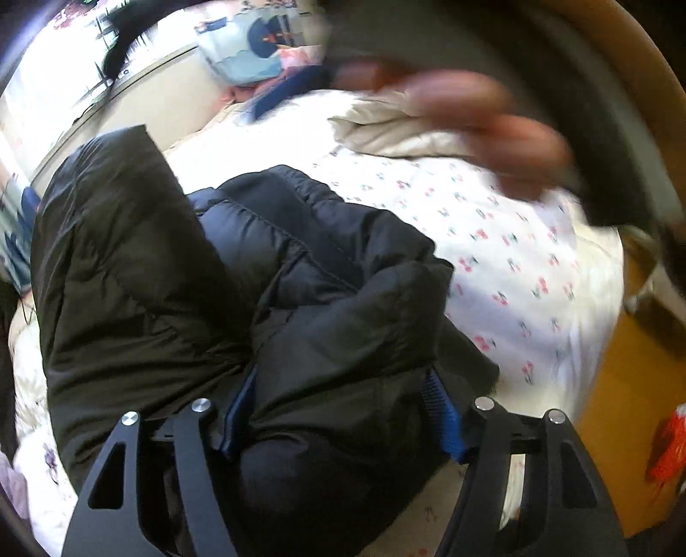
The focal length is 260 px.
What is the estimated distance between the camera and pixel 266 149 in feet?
1.664

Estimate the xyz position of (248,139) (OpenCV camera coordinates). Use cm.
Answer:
(-25.5, -38.8, 58.0)

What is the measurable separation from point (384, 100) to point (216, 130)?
2.056ft

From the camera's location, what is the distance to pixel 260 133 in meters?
0.583

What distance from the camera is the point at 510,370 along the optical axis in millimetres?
159

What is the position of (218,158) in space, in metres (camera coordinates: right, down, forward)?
(-0.327, -0.330, 0.564)

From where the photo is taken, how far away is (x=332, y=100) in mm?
565

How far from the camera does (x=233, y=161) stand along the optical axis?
52.1 centimetres

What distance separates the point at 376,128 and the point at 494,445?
373 millimetres

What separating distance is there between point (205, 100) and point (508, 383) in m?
1.290

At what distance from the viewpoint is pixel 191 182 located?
55.0 cm

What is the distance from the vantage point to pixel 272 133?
1.849 feet

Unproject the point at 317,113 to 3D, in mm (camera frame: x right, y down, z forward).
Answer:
(-66, -425, 545)

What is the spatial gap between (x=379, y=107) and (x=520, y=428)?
351 mm

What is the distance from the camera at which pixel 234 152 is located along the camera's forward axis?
0.553 metres

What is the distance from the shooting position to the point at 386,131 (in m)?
0.313

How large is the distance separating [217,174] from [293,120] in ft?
0.803
